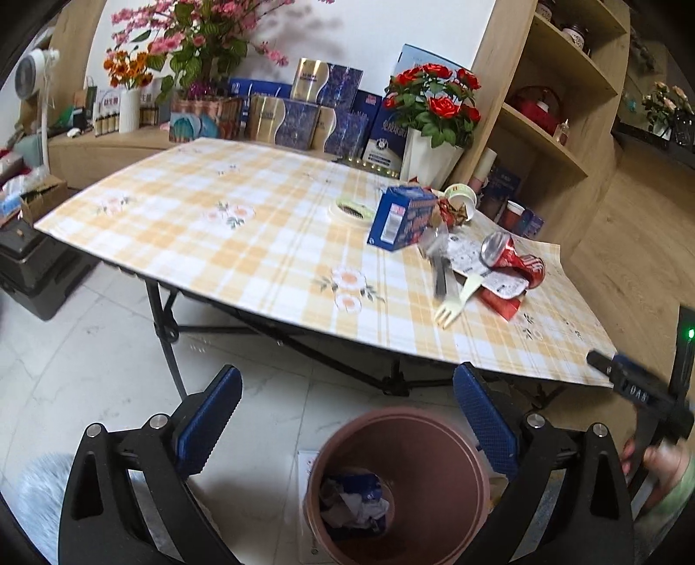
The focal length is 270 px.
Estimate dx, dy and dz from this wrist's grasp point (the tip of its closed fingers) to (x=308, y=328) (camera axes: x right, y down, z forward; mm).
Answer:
(-30, -2, 90)

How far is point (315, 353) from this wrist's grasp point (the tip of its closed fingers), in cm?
23.1

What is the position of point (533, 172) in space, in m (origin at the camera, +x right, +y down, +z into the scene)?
(0.805, -0.500, 0.859)

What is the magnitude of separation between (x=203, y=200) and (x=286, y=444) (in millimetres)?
558

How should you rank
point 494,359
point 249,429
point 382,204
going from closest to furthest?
point 494,359 < point 382,204 < point 249,429

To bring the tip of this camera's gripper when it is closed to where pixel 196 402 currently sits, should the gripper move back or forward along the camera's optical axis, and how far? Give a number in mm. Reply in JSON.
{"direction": "back", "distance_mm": 56}

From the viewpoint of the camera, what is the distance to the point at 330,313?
0.783 ft

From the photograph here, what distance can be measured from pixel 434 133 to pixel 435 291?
0.471 m

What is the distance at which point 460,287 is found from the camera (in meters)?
0.345

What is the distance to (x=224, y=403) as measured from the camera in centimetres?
8.6

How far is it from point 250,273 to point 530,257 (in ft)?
1.219

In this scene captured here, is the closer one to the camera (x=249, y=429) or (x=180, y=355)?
(x=249, y=429)

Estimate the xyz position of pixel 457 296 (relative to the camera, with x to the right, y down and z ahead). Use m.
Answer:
(0.132, 0.009, 0.297)

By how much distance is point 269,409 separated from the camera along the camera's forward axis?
61.9 cm

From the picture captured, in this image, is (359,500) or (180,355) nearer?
(359,500)

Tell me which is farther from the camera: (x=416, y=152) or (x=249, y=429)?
(x=416, y=152)

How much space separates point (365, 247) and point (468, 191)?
1.246 ft

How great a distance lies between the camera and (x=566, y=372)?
0.276m

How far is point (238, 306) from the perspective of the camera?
212 millimetres

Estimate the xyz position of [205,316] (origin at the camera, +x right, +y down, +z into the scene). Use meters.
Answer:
(-0.444, 0.088, 0.763)

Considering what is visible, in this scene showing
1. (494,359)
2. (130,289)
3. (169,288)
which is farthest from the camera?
(130,289)

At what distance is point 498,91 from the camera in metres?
0.492

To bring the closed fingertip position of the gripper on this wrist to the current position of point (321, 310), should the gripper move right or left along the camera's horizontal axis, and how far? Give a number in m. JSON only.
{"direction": "left", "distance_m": 0.021}

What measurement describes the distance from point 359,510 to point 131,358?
0.692 m

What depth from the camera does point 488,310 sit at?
0.327 metres

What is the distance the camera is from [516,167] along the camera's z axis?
880 millimetres

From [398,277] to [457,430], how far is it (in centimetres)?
25.6
